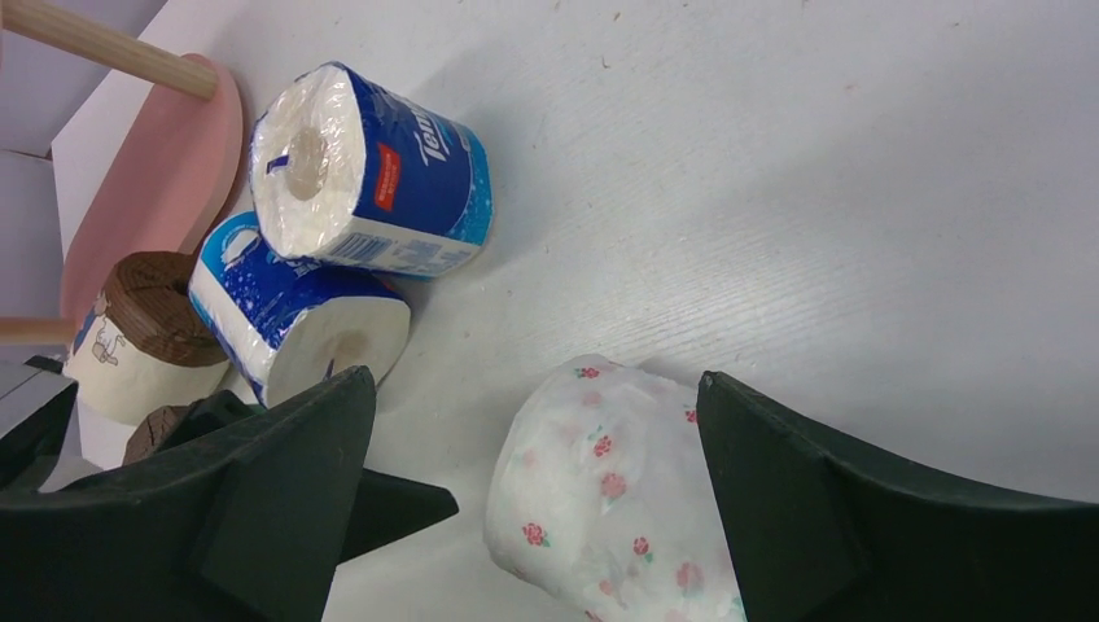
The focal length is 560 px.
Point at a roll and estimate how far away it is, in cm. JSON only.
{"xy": [368, 169], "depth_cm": 28.1}
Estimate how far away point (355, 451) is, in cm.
13.4
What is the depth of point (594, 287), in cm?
33.3
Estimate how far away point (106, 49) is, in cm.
44.5
